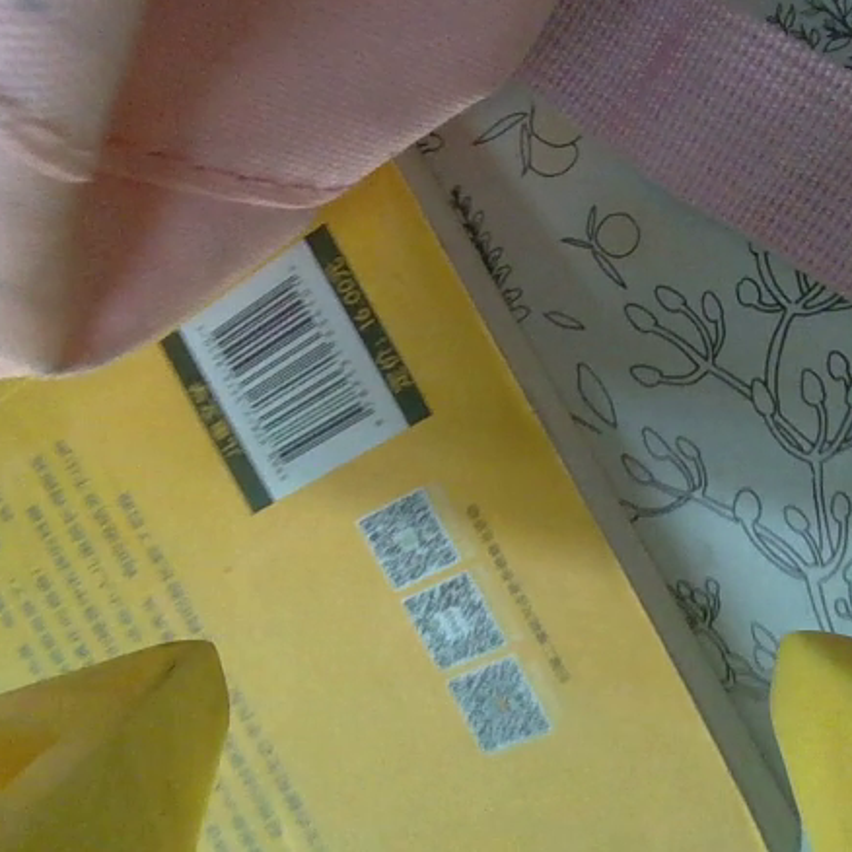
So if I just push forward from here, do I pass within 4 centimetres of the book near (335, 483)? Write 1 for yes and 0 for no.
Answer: 1
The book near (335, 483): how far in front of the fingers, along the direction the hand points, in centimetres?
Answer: About 3.7 centimetres along the axis.
